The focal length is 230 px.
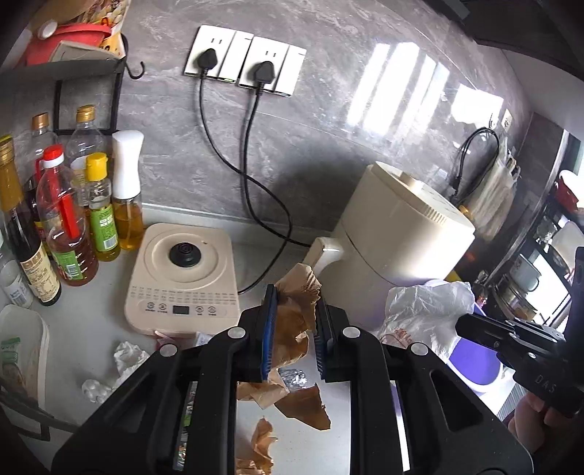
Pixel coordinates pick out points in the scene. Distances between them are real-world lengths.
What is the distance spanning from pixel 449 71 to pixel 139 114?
617 mm

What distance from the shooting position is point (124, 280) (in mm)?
285

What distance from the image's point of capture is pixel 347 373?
0.217 ft

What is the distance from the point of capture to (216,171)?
1.217ft

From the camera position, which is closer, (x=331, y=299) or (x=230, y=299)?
(x=230, y=299)

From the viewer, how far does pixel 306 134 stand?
1.188ft

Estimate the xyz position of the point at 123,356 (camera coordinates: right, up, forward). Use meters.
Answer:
(-0.216, -0.156, 0.196)

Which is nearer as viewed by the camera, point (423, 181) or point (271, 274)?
point (271, 274)

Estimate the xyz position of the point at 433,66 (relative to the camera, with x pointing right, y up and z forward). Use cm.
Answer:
(29.1, 34.5, 29.4)

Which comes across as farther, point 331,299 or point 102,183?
point 331,299

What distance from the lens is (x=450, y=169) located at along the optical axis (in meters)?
0.47

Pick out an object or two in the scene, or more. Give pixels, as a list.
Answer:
- counter [91, 329]
- purple bin [474, 361]

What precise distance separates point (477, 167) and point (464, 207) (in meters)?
0.14

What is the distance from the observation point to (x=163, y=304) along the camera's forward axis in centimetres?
26.1

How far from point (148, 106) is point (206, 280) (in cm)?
30.0

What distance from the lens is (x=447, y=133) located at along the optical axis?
0.40m

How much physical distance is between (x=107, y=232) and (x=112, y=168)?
10.2 centimetres

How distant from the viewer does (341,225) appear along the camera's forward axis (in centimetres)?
37.9
